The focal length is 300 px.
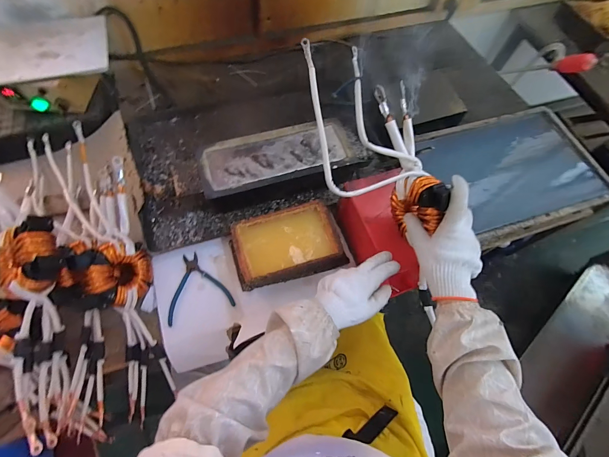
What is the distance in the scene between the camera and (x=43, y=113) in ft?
2.38

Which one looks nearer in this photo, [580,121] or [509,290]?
[509,290]

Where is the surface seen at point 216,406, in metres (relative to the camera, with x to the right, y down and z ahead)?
(-0.098, 0.199, 0.332)

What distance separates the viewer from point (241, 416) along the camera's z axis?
0.34 meters

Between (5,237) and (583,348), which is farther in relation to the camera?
(583,348)

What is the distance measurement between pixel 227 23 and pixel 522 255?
5.405 feet

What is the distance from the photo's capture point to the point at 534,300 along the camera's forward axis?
1.39 m

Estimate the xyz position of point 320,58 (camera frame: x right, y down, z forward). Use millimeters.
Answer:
(52, -550, 963)

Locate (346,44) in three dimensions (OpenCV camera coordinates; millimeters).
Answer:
(144, -631, 1019)

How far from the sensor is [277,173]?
0.65 meters

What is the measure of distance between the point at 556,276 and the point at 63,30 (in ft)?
6.59

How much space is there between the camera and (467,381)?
0.36 m

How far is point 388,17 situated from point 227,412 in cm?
121.9

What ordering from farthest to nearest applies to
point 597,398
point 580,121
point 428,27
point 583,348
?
point 580,121
point 583,348
point 428,27
point 597,398

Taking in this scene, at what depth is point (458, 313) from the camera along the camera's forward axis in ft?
1.25

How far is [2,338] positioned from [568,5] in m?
1.89

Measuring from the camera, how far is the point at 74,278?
0.52m

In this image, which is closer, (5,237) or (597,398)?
(5,237)

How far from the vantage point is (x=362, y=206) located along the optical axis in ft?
1.89

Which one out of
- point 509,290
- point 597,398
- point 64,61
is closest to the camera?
point 64,61

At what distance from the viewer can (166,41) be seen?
839mm

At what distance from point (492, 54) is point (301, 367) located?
1.55 m

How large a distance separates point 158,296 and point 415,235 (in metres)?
0.50
